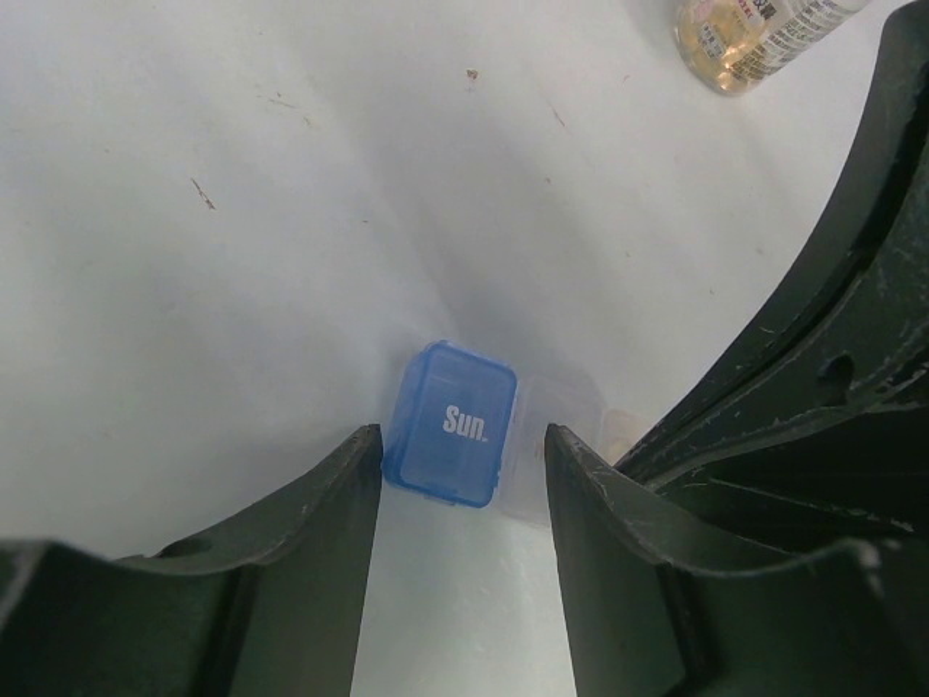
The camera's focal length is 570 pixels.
Input: Depth to the blue cap, please.
Output: 5.6 inches
